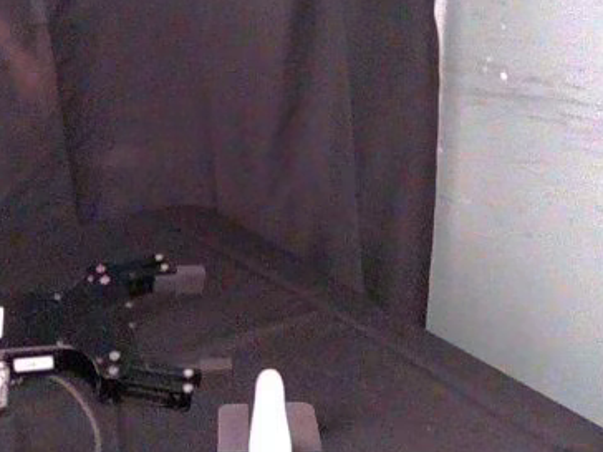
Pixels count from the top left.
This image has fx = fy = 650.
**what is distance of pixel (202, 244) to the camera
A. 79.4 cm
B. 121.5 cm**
A

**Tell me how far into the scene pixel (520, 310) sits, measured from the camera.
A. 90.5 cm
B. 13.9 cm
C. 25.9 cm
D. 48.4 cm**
A

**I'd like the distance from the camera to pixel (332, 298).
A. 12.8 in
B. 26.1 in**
B

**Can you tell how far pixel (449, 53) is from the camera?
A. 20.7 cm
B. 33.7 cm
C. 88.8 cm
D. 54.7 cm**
C

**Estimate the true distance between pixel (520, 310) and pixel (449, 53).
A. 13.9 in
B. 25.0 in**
A

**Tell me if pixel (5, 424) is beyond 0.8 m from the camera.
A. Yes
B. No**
B

